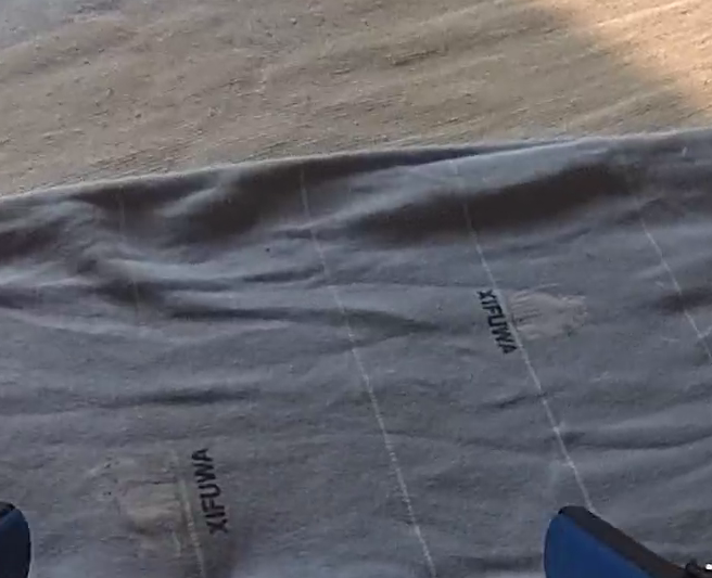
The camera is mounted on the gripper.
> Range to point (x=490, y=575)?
Point (x=490, y=575) sits about 16.8 centimetres away.
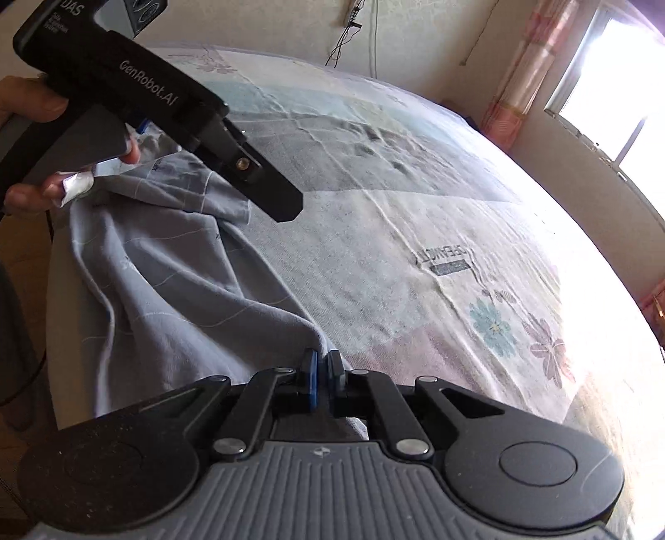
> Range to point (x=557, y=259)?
Point (x=557, y=259) sits about 49.9 centimetres away.
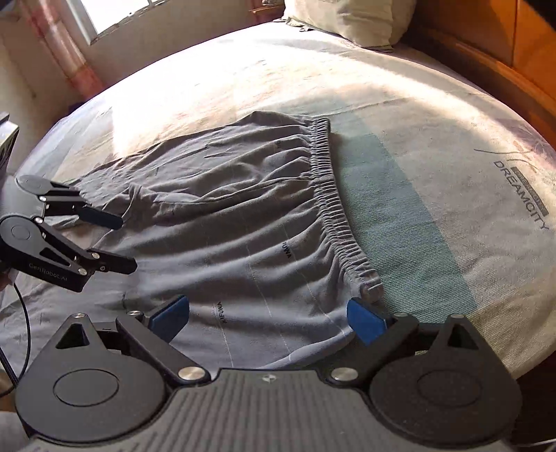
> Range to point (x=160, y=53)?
Point (x=160, y=53) sits about 184.6 centimetres away.
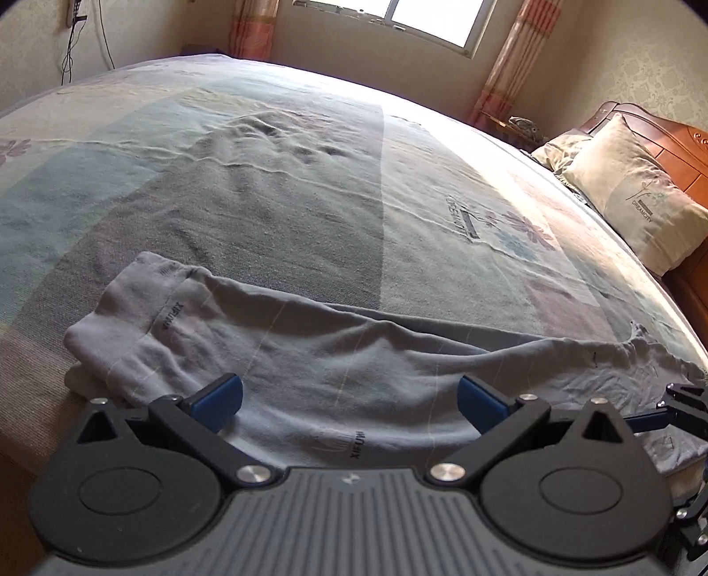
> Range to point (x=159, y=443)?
Point (x=159, y=443) sits about 7.9 centimetres away.
